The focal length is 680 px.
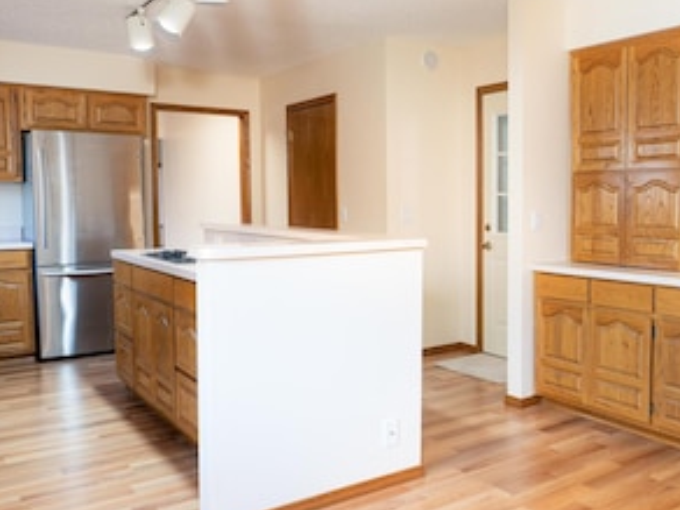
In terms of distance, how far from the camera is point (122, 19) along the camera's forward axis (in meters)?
4.74

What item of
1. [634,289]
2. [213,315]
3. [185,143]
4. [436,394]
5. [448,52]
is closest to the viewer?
[213,315]

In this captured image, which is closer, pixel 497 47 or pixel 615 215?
pixel 615 215

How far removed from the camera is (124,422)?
3963 millimetres

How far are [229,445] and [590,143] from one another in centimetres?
251

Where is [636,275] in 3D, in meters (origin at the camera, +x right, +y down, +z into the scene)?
(1.51, 0.11, 3.24)

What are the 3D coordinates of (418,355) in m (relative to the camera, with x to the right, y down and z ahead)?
(0.36, 0.44, 3.01)

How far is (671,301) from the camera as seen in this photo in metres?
3.06

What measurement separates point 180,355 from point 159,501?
0.65 m

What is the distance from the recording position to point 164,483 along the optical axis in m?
3.11

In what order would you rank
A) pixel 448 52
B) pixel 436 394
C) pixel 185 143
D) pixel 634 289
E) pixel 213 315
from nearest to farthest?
pixel 213 315 → pixel 634 289 → pixel 436 394 → pixel 448 52 → pixel 185 143

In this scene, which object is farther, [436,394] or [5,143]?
[5,143]

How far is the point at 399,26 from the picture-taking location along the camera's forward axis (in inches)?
181

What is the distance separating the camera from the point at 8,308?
549 centimetres

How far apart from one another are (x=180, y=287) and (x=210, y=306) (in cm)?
74

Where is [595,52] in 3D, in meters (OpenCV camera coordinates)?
(1.45, -1.15, 3.63)

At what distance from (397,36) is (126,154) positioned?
2400 millimetres

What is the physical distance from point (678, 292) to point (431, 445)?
143cm

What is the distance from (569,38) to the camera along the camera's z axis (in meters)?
3.82

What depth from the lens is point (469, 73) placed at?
514cm

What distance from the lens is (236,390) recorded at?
101 inches

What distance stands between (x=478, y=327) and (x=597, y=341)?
185 centimetres
